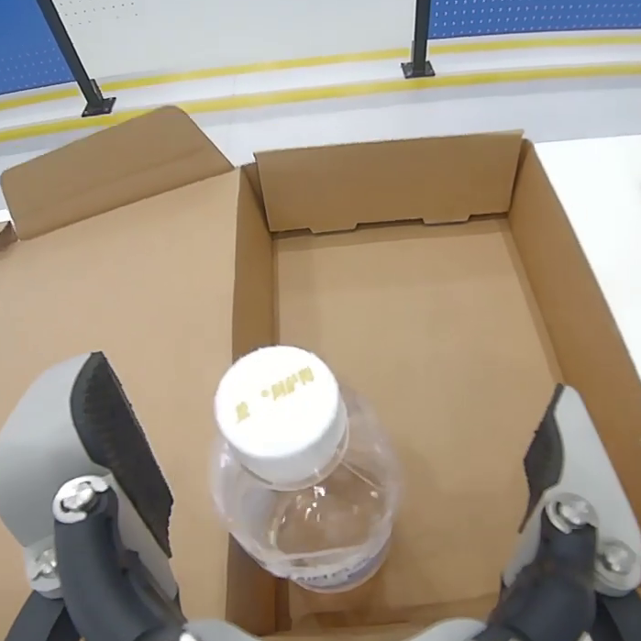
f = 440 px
Edge to edge, how wide is the white cap located at [281, 413]? Reply in plain English. -> I'd estimate 2.9 centimetres.
